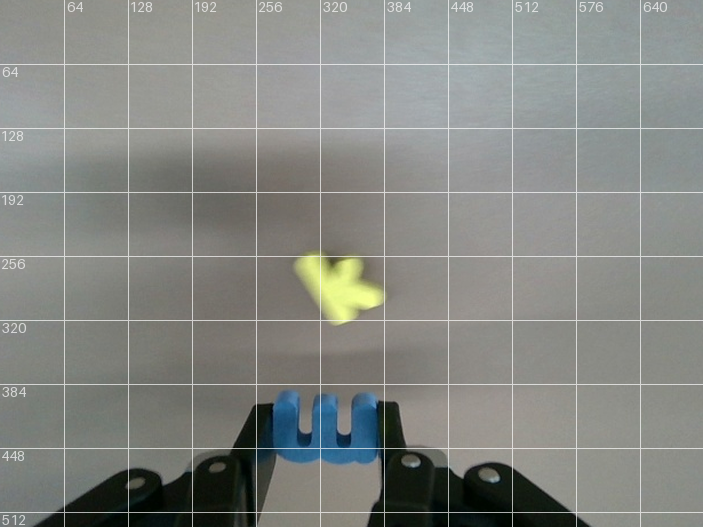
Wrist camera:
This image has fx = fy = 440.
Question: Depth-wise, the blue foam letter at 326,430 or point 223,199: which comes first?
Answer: The blue foam letter at 326,430

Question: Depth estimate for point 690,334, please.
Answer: 0.199 m

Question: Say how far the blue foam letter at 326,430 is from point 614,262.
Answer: 0.140 m

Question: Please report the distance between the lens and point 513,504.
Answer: 0.096 m

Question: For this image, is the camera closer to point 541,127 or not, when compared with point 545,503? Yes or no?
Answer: No

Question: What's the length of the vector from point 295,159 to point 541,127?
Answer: 0.098 m

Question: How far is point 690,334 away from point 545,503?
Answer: 0.152 m

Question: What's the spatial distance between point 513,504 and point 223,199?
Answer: 0.144 m

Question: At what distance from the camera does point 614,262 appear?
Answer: 0.189 m

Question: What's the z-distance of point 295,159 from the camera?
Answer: 0.175 m

